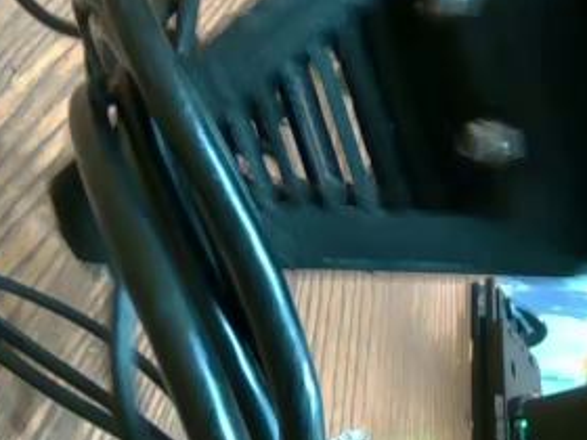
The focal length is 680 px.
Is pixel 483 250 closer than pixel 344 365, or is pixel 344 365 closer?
pixel 483 250

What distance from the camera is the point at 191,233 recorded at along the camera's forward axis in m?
0.07

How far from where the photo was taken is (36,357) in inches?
8.61

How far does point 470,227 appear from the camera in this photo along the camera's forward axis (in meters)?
0.10

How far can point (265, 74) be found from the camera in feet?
0.32

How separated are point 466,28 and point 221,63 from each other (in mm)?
34

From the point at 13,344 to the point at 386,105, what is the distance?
6.46 inches

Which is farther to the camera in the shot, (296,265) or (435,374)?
(435,374)

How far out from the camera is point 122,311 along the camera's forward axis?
0.26 metres

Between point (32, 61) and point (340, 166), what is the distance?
21.2 centimetres

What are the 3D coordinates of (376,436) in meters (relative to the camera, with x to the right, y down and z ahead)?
(0.046, 0.120, 0.370)

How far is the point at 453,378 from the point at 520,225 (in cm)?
40.8

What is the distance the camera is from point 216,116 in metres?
0.10

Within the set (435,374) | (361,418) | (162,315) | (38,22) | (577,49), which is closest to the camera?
(162,315)

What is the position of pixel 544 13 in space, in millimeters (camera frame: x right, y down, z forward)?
(34, -28, 94)

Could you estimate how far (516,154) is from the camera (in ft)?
0.32

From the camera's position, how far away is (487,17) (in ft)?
0.31

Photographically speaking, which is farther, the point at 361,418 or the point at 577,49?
the point at 361,418

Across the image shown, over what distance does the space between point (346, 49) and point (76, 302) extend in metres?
0.18

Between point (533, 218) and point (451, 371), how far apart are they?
40.7 centimetres

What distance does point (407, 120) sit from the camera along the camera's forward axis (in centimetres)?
10.1

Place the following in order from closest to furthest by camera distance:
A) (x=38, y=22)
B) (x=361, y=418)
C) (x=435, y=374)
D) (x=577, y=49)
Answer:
1. (x=577, y=49)
2. (x=38, y=22)
3. (x=361, y=418)
4. (x=435, y=374)

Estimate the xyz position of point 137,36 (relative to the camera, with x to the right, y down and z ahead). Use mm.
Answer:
(-17, -20, 75)
